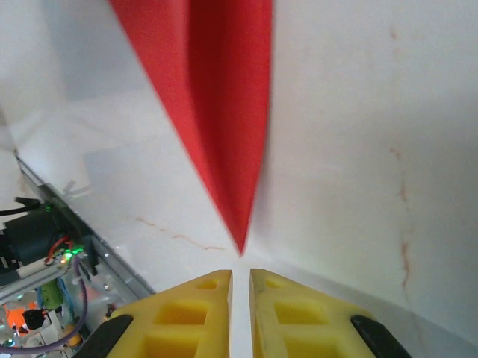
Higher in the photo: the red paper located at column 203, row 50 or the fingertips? the red paper located at column 203, row 50
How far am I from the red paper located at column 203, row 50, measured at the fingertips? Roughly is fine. approx. 8 centimetres
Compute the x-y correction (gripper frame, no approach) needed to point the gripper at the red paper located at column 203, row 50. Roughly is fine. left: 1 centimetre / up: 7 centimetres
